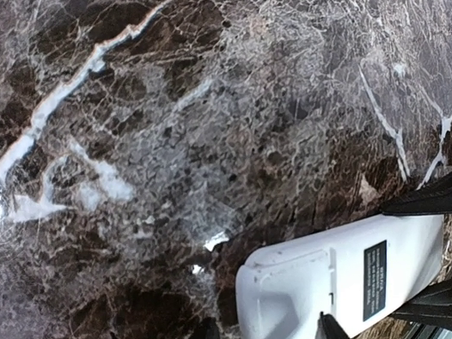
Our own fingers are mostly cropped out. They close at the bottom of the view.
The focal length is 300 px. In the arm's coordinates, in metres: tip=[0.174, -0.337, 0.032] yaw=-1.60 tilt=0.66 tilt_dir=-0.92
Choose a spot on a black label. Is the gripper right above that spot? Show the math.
Black label: pixel (375, 255)
Spot straight below the gripper: (266, 326)
Error right in the image ≈ 0.057 m
Error up in the image ≈ 0.016 m
Image right, in the arm's axes = (cos(yaw), sin(yaw)) = (cos(-1.60), sin(-1.60)) = (-0.029, -1.000)
Image up, in the arm's axes = (-sin(yaw), cos(yaw)) = (1.000, -0.029)
Move = error right × image right + error up × image up = 0.057 × (-0.029, -1.000) + 0.016 × (1.000, -0.029) = (0.014, -0.057) m
Target = tip + move = (0.174, -0.337) + (0.014, -0.057) = (0.188, -0.394) m
Length of the move = √(0.014² + (-0.057)²) = 0.059 m
Lined up (within 0.02 m)? 0.059 ≥ 0.02, so no
